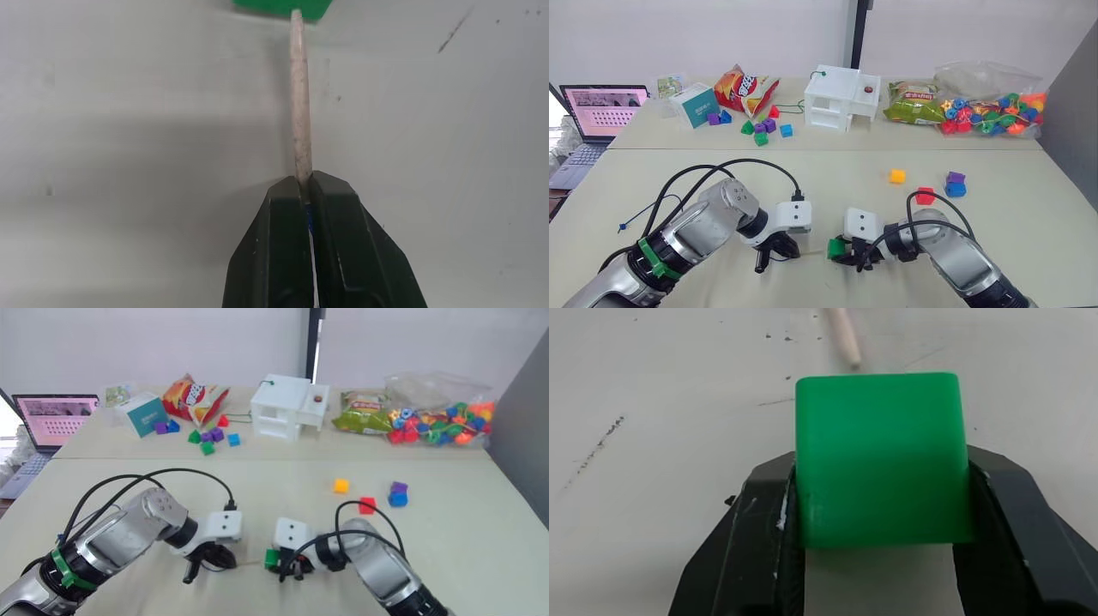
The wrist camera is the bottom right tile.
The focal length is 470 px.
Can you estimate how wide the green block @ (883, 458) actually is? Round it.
About 3 centimeters, judging by the image.
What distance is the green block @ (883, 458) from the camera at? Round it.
8 centimeters from the camera.
